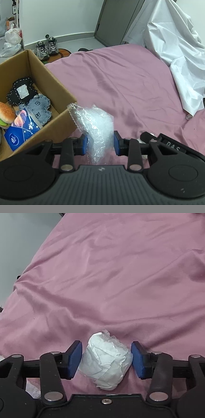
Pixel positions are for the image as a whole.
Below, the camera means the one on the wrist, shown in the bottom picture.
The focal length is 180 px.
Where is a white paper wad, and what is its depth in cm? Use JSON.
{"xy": [105, 361], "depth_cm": 12.4}
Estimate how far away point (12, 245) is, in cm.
115.2
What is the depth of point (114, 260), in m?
0.23
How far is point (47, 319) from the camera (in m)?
0.24
